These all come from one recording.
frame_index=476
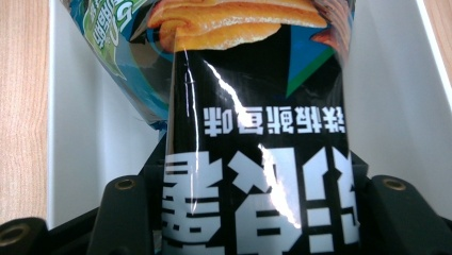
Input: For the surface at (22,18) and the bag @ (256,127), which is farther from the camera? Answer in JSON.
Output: {"estimate": "surface at (22,18)"}
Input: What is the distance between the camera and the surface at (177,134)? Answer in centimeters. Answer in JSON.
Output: {"estimate_cm": 6.3}
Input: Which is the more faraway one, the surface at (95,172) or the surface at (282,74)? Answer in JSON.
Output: {"estimate": "surface at (95,172)"}
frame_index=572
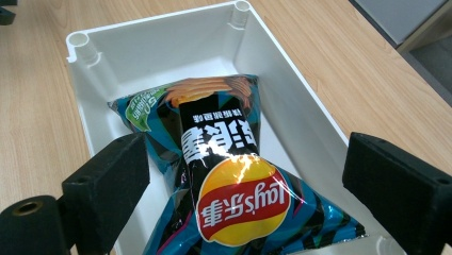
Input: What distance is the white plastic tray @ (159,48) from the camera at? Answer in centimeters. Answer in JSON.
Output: {"estimate_cm": 26.4}
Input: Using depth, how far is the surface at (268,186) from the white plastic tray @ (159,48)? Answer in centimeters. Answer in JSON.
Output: {"estimate_cm": 20.3}
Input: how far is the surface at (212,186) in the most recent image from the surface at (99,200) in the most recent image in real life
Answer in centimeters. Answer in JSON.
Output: {"estimate_cm": 7.7}
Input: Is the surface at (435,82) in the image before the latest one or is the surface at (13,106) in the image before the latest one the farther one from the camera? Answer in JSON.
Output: {"estimate": "surface at (13,106) in the image before the latest one"}
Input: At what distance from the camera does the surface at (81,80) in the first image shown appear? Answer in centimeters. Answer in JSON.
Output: {"estimate_cm": 14.9}
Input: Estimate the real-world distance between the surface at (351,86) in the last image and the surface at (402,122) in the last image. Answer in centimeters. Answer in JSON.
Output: {"estimate_cm": 8.4}
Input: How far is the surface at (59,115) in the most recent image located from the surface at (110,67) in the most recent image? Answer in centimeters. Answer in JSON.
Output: {"estimate_cm": 8.0}
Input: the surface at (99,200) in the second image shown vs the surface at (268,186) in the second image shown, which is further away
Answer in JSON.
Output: {"estimate": "surface at (268,186) in the second image shown"}
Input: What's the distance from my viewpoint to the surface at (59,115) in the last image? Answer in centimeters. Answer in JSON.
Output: {"estimate_cm": 25.6}
